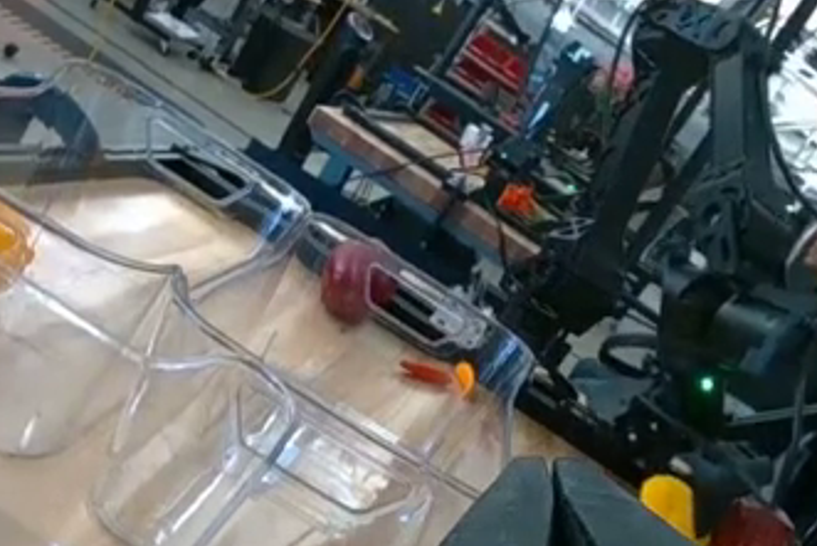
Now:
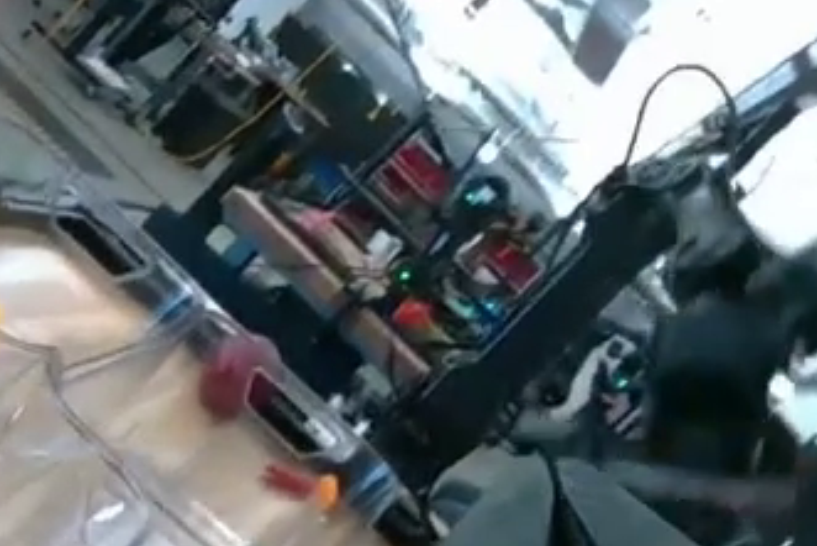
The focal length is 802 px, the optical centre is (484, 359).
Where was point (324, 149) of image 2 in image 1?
[396, 55]
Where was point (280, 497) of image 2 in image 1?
[420, 388]
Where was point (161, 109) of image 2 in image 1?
[233, 50]
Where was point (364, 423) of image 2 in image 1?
[488, 307]
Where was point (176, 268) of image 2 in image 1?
[272, 180]
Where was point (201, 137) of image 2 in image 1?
[276, 69]
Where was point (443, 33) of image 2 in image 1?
out of view
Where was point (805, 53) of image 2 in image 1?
out of view
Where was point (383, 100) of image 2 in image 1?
out of view
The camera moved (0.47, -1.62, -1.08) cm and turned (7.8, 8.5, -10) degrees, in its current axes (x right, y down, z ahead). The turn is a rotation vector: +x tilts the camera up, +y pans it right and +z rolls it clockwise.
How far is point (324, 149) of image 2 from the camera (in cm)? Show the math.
Same point in image 1: (396, 55)
Lens distortion: small
Corrected for the turn = (396, 55) rotated by (-7.8, -8.5, 10) degrees = (324, 148)
Disparity in y = 148 - 149 = -1 px, too small to triangulate
Estimated depth ≈ 478.1 cm
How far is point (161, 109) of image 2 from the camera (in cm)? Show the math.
Same point in image 1: (233, 50)
Lens distortion: small
Corrected for the turn = (233, 50) rotated by (-7.8, -8.5, 10) degrees = (161, 108)
Disparity in y = 108 - 109 = -1 px, too small to triangulate
Estimated depth ≈ 521.8 cm
